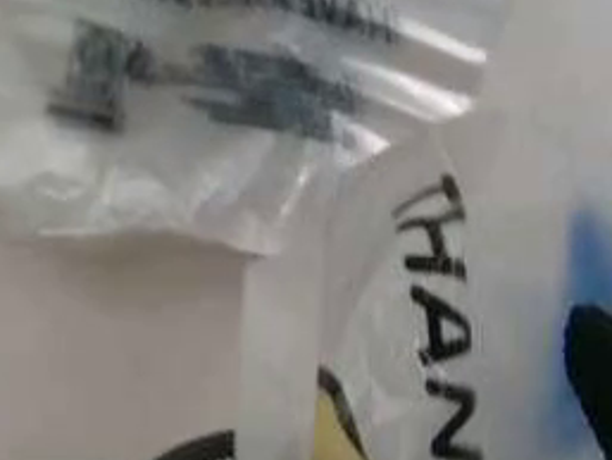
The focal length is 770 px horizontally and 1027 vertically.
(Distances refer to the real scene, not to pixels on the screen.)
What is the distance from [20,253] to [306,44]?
198 mm

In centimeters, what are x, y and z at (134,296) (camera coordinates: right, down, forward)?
(-11.5, 3.4, 50.9)

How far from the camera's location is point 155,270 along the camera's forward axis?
506 mm

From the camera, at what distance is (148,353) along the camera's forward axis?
0.534 m

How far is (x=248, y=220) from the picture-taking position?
18.99 inches

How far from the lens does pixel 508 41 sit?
0.553 meters

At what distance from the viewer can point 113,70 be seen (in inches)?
16.02

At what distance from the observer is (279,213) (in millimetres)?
491

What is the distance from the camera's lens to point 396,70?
1.613ft

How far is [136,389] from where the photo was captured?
0.542 meters

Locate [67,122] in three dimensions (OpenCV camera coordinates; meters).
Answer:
(-0.127, -0.042, 0.404)

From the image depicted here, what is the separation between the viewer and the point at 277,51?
1.533ft

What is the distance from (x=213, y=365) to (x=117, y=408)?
0.073m

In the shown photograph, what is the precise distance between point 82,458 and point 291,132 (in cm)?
23.9

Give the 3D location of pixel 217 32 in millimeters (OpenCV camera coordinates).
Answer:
(-50, -81, 436)
